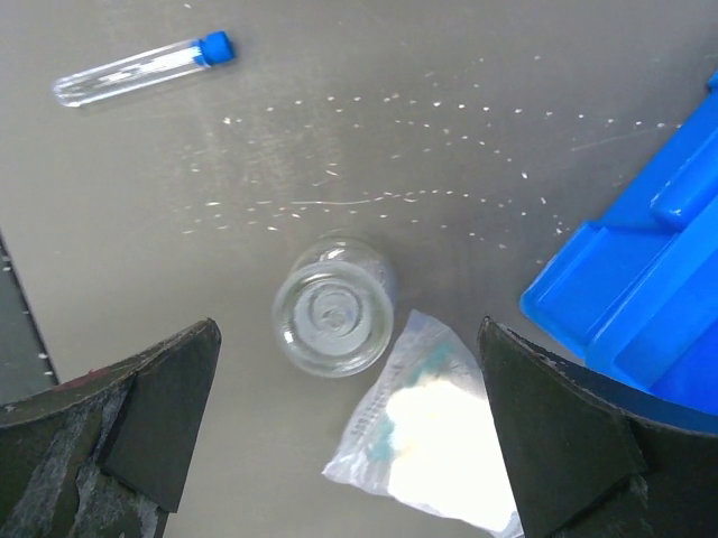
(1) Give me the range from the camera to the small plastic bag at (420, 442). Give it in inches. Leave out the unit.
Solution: 8.7
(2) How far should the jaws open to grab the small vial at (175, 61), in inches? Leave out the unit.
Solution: 0.6
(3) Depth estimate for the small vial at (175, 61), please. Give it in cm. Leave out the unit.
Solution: 20.9
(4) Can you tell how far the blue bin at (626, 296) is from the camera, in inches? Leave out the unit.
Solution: 5.6
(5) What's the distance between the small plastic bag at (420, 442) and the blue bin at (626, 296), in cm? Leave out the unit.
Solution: 12.4
